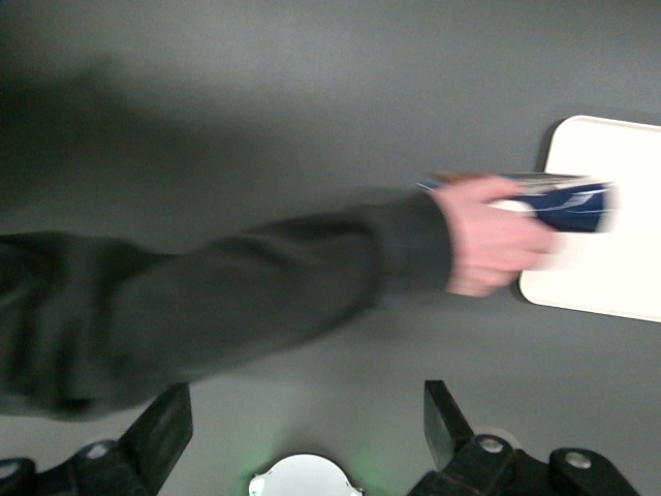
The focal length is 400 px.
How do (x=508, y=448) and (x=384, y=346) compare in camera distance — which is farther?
(x=384, y=346)

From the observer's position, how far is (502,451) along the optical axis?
10.0 cm

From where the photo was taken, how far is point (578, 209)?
13.66 inches

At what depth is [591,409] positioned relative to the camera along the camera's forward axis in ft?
1.735

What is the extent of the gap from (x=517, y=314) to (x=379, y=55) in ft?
1.124

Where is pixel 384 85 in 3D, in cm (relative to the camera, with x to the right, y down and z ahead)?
(5.2, -17.0, 40.4)

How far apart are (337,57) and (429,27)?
9.5cm

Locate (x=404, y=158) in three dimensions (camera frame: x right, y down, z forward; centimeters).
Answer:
(7.4, -9.9, 41.7)

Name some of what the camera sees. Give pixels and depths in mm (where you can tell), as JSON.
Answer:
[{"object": "tray", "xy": [610, 258]}, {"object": "cookie box", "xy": [563, 202], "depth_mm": 345}]

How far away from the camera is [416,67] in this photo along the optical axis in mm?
400

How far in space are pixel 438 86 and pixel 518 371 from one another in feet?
1.194

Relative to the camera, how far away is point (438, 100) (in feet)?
1.332

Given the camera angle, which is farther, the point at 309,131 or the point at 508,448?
the point at 309,131

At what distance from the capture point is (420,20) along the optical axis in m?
0.392

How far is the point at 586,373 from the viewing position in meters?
0.518

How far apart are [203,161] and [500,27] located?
1.082 ft

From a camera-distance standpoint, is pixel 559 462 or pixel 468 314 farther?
pixel 468 314

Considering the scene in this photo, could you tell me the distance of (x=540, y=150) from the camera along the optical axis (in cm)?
41.8
